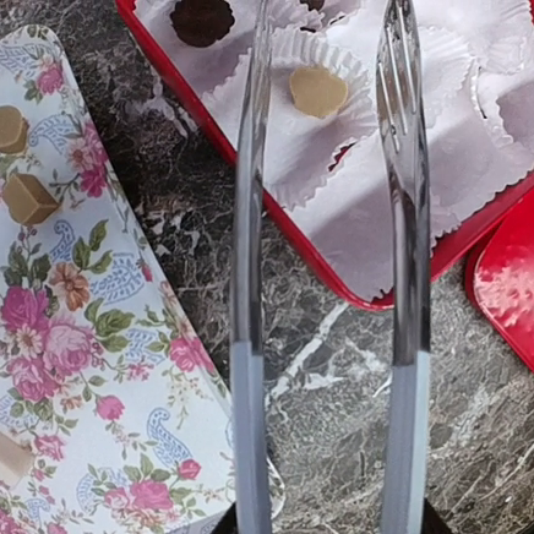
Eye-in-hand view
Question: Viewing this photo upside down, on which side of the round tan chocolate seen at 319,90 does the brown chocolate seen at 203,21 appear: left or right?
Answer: right

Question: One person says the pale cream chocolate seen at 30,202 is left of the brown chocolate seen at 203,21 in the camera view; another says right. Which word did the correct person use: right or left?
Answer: left

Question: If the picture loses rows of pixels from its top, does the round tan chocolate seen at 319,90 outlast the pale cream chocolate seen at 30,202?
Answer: no

